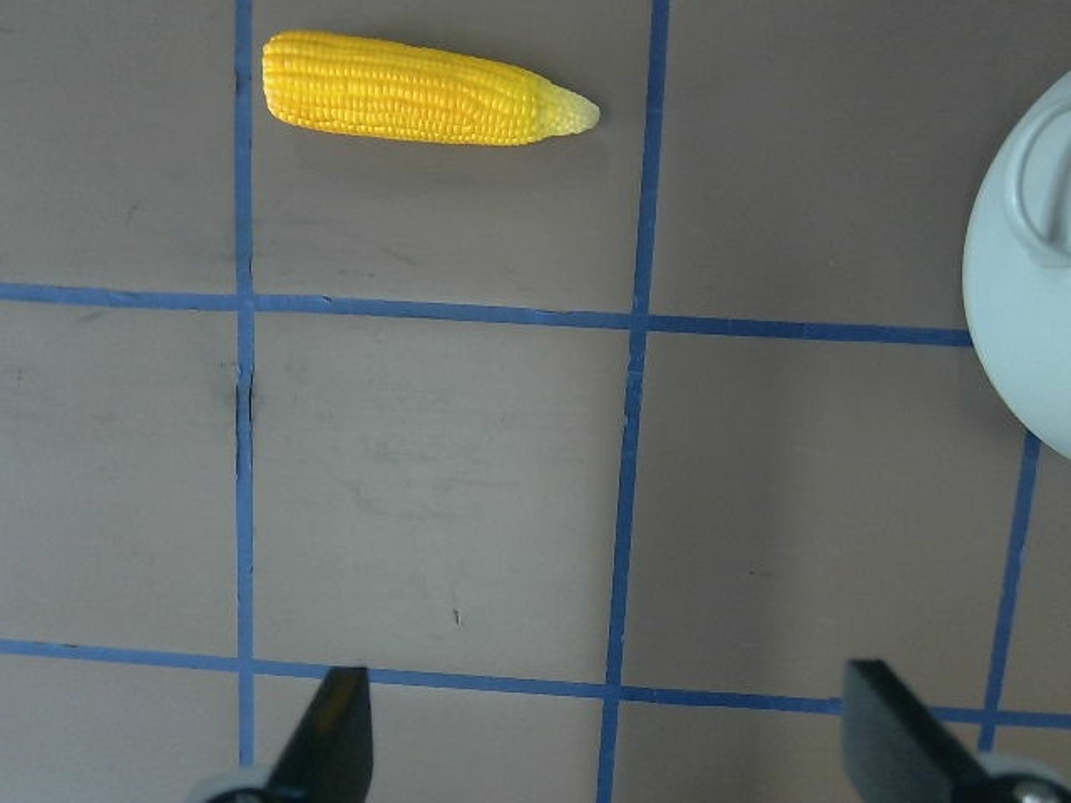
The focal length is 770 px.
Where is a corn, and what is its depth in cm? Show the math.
Location: (328, 82)
Endpoints: (263, 74), (598, 118)
Apparent size = √((598 − 263)² + (118 − 74)²) = 338 px
True size ≈ 18.3 cm
Depth = focal length × true size ÷ apparent size = 770 × 18.3 ÷ 338 = 41.7 cm
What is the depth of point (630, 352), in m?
0.468
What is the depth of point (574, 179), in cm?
45.6
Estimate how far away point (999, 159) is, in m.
0.411
